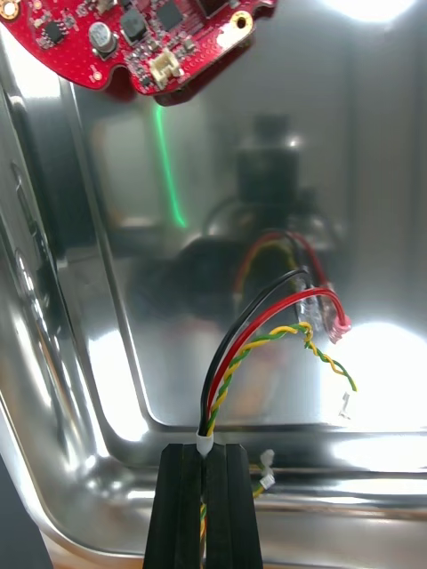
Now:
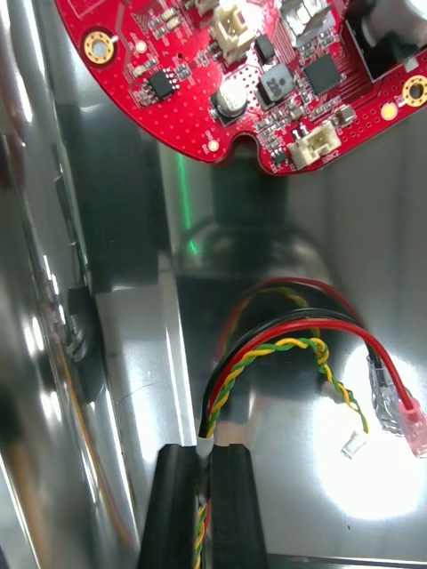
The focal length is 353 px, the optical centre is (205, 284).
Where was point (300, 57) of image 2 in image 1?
[152, 3]
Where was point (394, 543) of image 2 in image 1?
[297, 412]
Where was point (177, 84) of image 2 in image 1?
[66, 30]
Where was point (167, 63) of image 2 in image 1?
[57, 16]
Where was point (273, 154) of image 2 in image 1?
[141, 79]
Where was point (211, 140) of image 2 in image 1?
[95, 71]
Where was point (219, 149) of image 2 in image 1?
[102, 78]
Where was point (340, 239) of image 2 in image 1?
[215, 150]
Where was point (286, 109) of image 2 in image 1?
[145, 44]
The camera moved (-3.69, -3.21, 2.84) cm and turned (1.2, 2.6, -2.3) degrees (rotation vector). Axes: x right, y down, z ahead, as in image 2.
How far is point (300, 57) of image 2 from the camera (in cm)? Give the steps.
In image 1: (152, 3)
Lens distortion: too large to triangulate
Estimated depth ≈ 7.3 cm
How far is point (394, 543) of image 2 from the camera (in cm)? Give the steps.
In image 1: (297, 412)
Lens distortion: too large to triangulate
Estimated depth ≈ 12.4 cm
